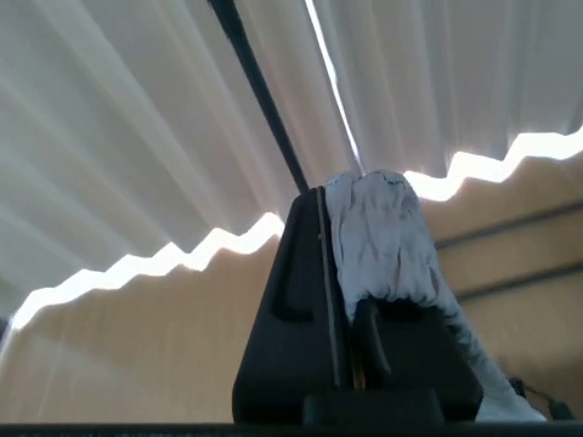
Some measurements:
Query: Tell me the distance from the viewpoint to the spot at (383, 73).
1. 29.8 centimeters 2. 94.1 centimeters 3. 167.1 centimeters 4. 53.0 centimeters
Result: 2
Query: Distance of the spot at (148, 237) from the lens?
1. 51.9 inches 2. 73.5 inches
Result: 1
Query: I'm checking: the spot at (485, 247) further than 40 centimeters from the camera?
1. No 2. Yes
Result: 2
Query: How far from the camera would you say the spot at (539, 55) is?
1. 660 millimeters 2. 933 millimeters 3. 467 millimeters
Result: 2
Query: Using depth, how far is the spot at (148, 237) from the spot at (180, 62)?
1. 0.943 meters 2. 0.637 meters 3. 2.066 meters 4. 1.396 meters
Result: 2
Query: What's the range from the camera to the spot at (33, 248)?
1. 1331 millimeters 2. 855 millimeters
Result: 1
